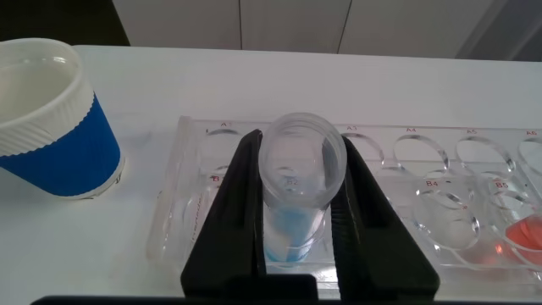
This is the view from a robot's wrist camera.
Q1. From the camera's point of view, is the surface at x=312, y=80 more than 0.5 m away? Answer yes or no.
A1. No

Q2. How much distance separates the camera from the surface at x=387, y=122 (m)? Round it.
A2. About 0.25 m

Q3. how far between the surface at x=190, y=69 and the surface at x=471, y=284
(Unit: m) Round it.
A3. About 0.29 m

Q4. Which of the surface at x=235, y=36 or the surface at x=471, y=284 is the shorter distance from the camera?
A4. The surface at x=471, y=284

